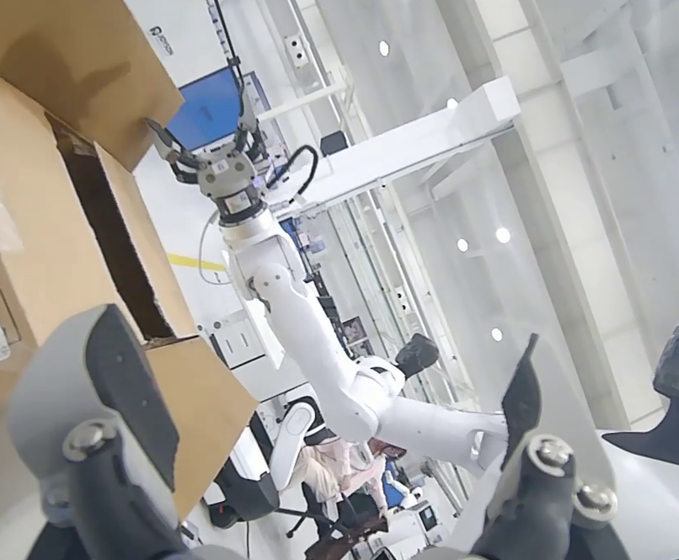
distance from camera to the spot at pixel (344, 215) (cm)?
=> 691.1 cm
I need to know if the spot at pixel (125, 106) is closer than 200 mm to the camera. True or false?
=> false
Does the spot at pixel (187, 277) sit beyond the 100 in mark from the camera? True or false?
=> true
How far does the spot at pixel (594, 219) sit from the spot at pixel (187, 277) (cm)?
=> 409.5 cm
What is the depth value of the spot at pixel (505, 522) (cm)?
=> 6.7 cm
